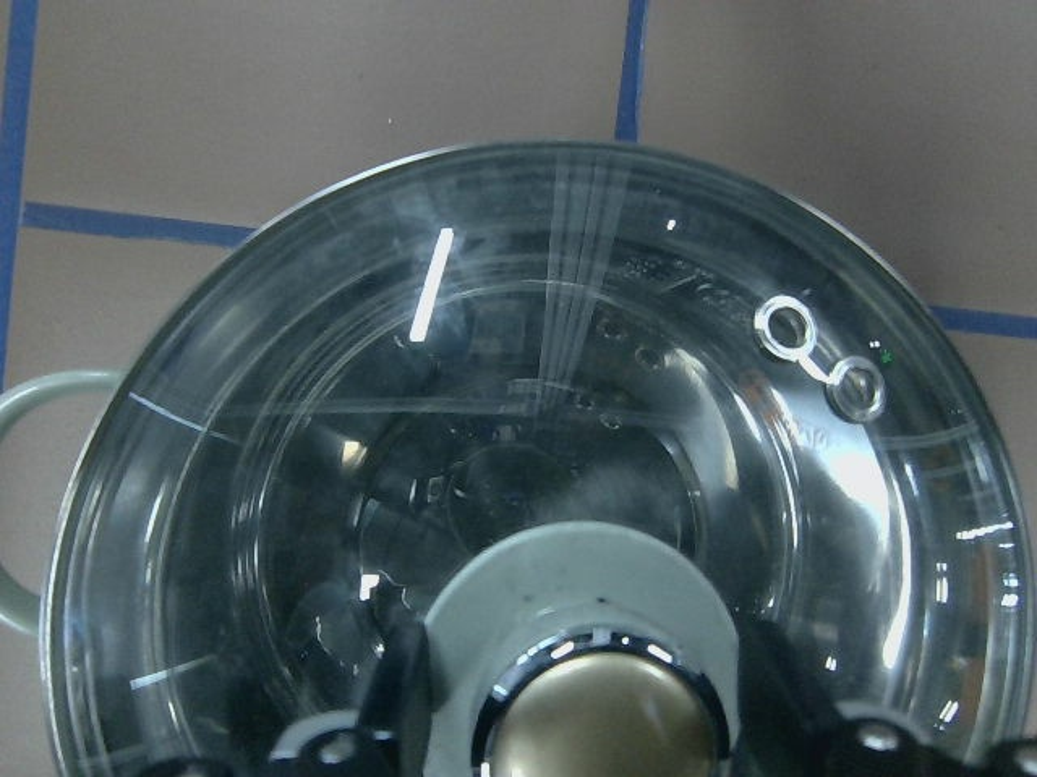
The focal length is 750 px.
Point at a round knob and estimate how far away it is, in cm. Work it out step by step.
Pixel: (600, 735)
Edges: (504, 714), (710, 714)
Apparent size = 710 − 504 = 206 px
True size ≈ 3.1 cm
Distance = focal length × true size ÷ apparent size = 750 × 3.1 ÷ 206 = 11.3 cm
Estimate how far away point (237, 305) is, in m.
0.18
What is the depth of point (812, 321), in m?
0.20
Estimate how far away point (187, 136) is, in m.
0.30
